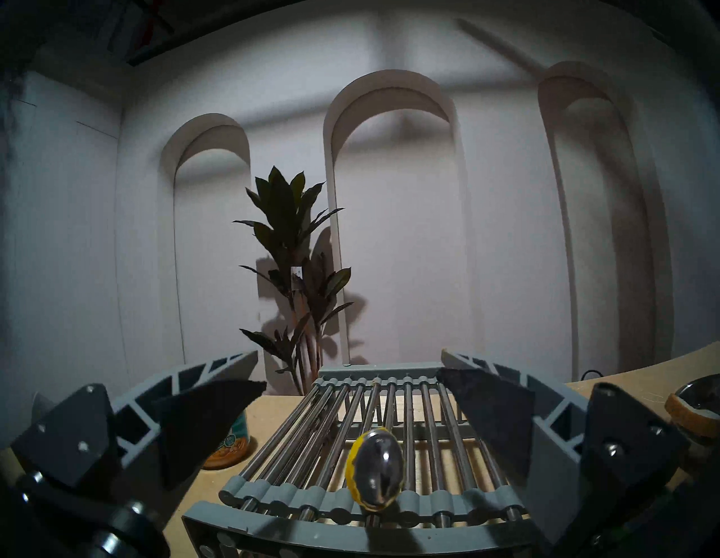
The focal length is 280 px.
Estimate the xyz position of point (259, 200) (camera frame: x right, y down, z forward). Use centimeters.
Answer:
(-47.2, -38.1, 134.4)

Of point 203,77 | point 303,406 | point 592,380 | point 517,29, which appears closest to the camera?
point 303,406

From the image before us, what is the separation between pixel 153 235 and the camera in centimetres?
178.7

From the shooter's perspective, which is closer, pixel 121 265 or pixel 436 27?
pixel 436 27

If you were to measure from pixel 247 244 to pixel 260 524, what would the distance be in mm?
1911

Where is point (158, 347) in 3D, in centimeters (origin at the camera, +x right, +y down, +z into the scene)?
(-139.4, 50.4, 179.7)

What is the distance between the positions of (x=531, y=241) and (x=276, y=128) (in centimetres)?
164.5

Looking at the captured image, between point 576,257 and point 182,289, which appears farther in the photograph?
point 182,289

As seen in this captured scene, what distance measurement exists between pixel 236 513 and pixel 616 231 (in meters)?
2.229

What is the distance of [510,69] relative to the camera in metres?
1.402

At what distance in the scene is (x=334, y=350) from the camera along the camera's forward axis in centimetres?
158.2

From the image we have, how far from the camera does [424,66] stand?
1491 mm

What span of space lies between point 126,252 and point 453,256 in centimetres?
230.2

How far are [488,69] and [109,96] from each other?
2.737m

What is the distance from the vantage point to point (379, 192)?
172.6cm

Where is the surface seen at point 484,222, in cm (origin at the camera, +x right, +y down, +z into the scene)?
(70.9, -29.6, 144.6)

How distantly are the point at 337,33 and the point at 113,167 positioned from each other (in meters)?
1.922

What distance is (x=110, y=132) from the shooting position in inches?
67.90

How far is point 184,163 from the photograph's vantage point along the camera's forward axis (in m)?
1.970

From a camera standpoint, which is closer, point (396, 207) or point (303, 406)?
point (303, 406)

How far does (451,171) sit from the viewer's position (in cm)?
164.4

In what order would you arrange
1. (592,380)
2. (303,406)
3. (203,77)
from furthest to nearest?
1. (203,77)
2. (592,380)
3. (303,406)

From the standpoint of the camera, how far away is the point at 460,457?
15.6 cm
